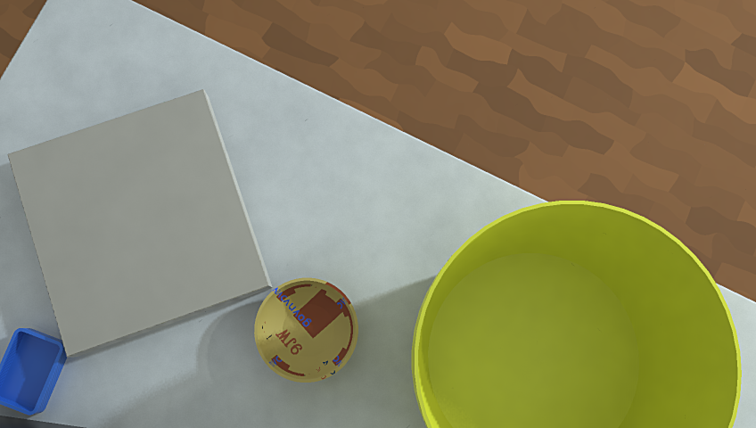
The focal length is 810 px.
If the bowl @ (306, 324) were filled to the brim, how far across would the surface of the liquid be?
9 cm
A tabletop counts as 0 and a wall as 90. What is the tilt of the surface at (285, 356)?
35 deg
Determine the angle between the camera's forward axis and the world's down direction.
9 deg
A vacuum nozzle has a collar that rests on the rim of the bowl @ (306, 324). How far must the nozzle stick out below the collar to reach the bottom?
3 cm
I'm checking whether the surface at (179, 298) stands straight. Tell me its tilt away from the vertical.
90 deg
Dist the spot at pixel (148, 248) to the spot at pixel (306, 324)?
17 cm
